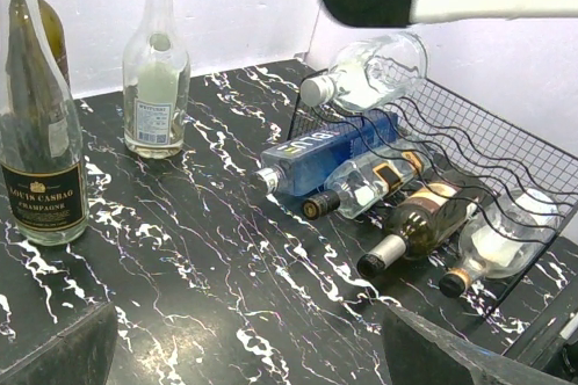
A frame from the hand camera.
(1) Side offset from my fingertips to the black cap at pixel 326,201? Roughly is fine.
Solution: Right by 9 centimeters.
(2) 48 centimeters forward along the gripper axis — would that still leave it short of the black cap at pixel 326,201? (yes/no)
Solution: No.
